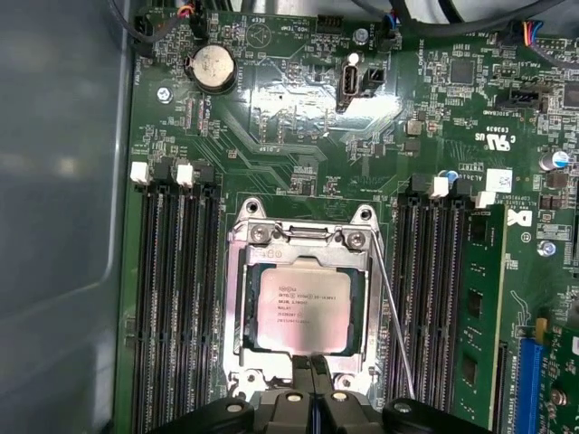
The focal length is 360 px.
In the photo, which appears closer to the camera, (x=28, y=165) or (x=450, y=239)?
(x=28, y=165)

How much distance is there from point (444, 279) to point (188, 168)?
13.2 cm

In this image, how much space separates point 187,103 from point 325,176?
77 millimetres

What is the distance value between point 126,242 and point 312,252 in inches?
3.57

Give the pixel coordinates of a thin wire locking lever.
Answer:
(397, 326)

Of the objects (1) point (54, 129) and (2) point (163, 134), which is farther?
(2) point (163, 134)

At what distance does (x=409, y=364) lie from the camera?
177 mm

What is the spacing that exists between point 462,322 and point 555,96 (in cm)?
12.3

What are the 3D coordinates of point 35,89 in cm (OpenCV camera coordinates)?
(-8.2, -4.3, 11.4)

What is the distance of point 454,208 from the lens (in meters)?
0.165

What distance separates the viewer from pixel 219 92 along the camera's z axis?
17.5 centimetres

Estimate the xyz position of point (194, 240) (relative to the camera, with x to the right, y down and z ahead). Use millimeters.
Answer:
(-46, 9, 173)

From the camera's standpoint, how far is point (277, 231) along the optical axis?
0.173m

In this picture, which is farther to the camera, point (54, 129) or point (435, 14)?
point (435, 14)

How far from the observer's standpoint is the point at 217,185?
0.575ft

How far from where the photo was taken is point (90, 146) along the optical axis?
0.487 feet

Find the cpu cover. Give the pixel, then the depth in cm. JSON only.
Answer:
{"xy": [248, 298], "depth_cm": 17.3}

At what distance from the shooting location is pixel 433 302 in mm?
175

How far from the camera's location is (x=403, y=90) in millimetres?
177
